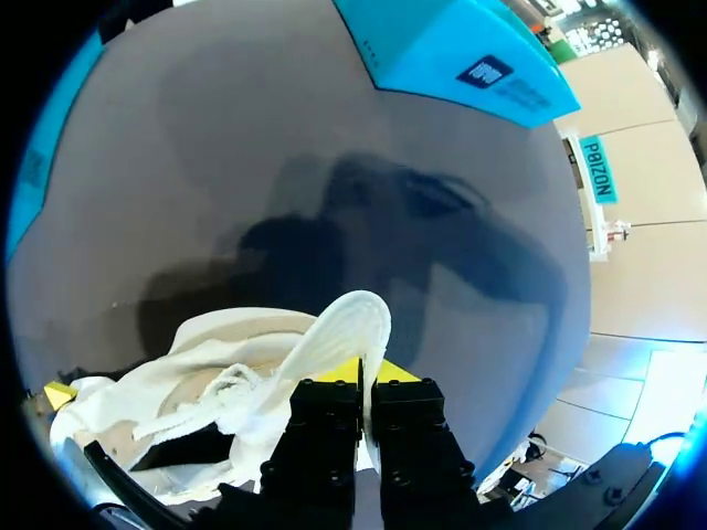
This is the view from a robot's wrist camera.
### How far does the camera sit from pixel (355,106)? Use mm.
~173 mm

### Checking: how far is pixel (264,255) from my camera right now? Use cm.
~14.7 cm

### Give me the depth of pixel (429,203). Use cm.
~20.2 cm

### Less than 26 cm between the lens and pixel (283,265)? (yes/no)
yes

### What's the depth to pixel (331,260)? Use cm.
~16.6 cm

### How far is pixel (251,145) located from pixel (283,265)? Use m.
~0.096 m

